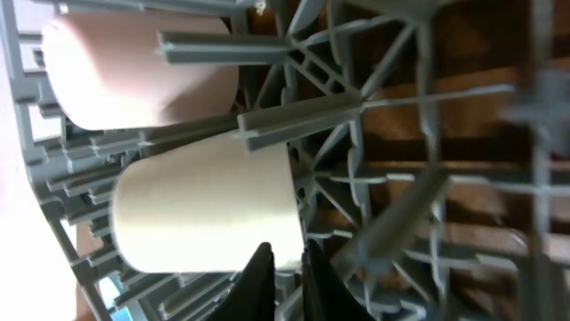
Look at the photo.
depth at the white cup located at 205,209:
11.6 centimetres
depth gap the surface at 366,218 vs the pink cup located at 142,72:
2.2 centimetres
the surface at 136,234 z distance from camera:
12.4 centimetres
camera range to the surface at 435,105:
12.5 centimetres
